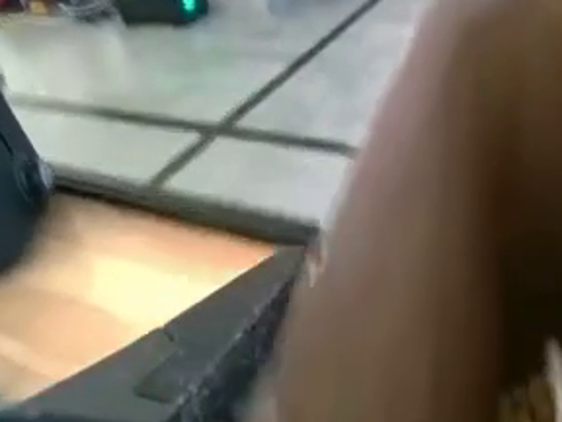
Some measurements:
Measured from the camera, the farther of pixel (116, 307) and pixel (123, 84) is pixel (123, 84).
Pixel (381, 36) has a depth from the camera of 9.6 ft.
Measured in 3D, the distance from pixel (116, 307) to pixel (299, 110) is 6.8 ft.
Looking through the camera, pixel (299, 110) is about 8.3 ft away.
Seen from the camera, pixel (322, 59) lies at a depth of 9.3 ft.
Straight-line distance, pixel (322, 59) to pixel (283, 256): 9.3 ft.
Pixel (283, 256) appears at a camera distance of 0.3 ft.
